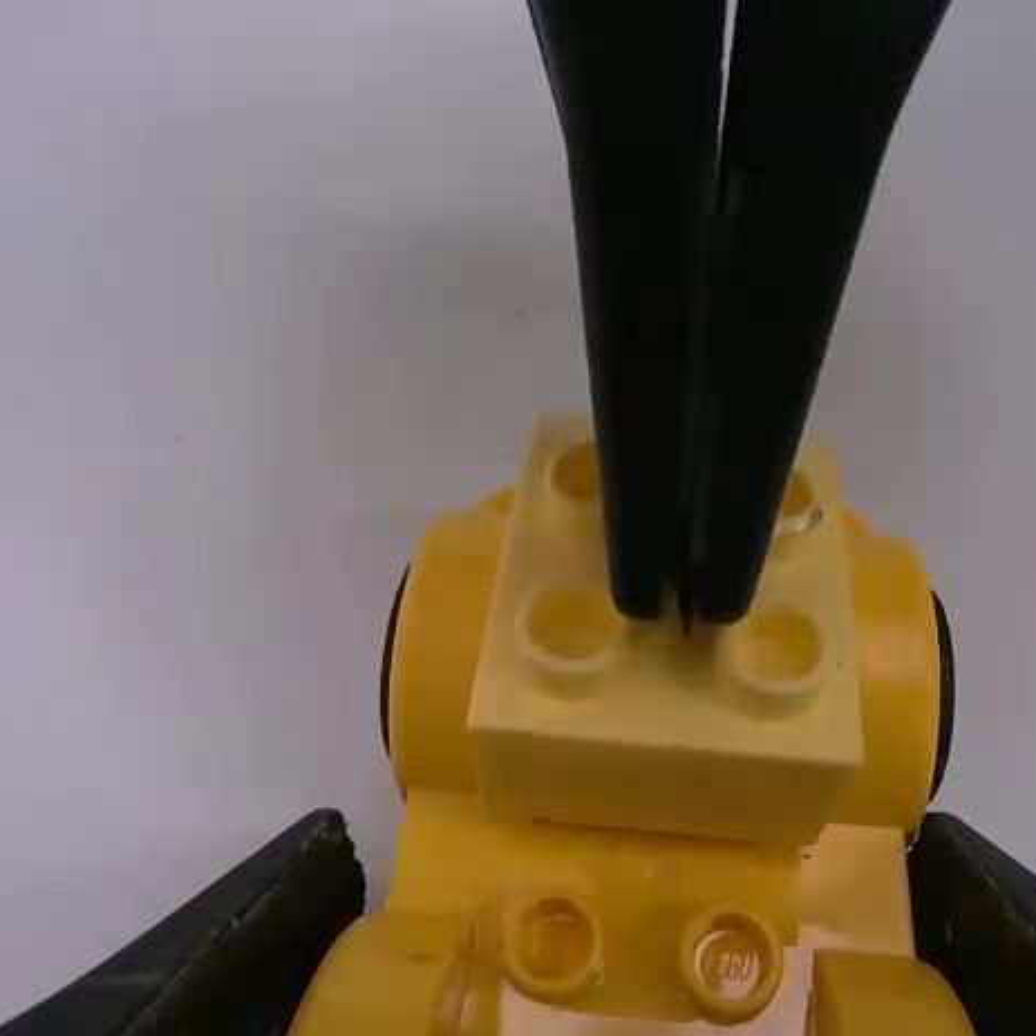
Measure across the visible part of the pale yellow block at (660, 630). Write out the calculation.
Actual span ≈ 3.2 cm
Endpoints: (492, 609), (858, 655)
Span in pixels = sqrt((858 - 492)^2 + (655 - 609)^2) = 369 px
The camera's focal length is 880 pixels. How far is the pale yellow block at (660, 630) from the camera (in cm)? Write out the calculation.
Depth = focal length * actual span / span in pixels = 880 * 3.2 / 369 = 7.6 cm
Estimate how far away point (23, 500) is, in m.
0.140
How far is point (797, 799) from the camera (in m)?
0.077
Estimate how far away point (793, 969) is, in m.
0.081
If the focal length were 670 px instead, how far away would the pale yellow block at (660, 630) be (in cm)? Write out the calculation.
Depth = focal length * actual span / span in pixels = 670 * 3.2 / 369 = 5.8 cm
